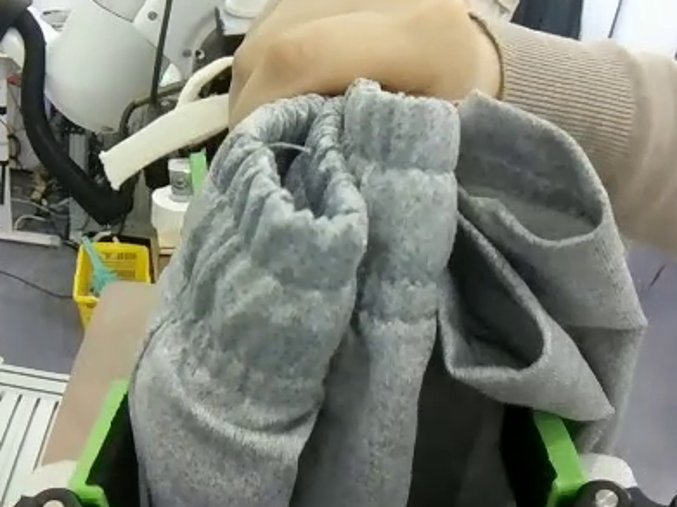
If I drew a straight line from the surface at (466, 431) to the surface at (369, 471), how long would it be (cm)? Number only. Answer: 3
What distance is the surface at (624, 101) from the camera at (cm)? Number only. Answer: 25
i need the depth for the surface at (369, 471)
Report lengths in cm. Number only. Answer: 11
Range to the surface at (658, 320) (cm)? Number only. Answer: 272
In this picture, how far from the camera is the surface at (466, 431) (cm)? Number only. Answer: 13
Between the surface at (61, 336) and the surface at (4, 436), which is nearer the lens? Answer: surface at (4, 436)
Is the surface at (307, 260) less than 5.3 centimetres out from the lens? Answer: No
